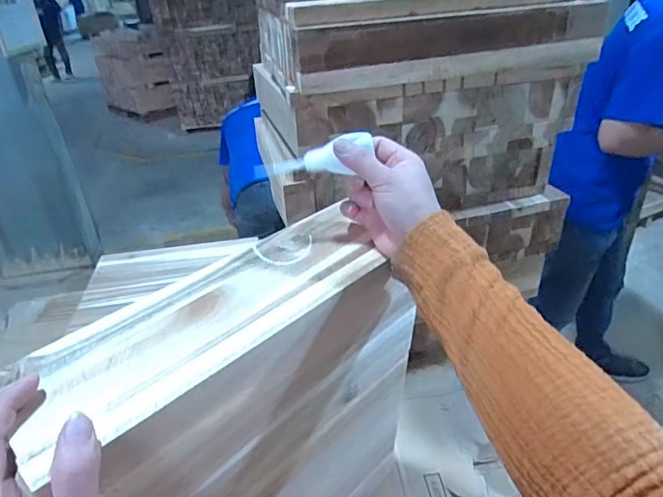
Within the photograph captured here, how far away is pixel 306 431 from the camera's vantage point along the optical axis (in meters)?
0.430

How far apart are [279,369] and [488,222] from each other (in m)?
0.479

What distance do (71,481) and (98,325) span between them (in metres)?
0.132

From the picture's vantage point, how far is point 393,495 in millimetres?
643

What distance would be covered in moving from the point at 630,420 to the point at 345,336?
0.691 ft

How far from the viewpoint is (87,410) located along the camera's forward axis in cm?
27.4

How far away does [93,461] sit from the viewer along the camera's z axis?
24.6 cm

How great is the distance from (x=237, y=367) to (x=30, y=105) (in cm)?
245.8

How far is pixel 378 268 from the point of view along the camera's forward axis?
1.336 feet

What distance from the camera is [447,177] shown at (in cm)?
69.9

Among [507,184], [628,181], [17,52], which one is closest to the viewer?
[507,184]

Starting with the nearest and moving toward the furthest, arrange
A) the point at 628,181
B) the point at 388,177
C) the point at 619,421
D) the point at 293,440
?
the point at 619,421, the point at 388,177, the point at 293,440, the point at 628,181

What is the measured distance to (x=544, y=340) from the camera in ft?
1.027

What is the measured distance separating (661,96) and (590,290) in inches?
25.12

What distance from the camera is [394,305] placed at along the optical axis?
1.484ft

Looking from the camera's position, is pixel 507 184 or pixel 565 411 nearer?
pixel 565 411

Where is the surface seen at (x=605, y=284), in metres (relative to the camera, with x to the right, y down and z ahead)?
(0.894, 0.119, 1.569)

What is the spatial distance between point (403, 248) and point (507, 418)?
14.3cm

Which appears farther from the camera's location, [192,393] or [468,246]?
[468,246]

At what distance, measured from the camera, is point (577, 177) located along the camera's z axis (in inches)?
50.57

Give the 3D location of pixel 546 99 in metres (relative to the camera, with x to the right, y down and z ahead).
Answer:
(0.300, -0.208, 0.669)

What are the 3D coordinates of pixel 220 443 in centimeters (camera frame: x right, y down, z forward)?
(-8.0, 14.1, 34.0)

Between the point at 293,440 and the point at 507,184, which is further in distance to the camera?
the point at 507,184
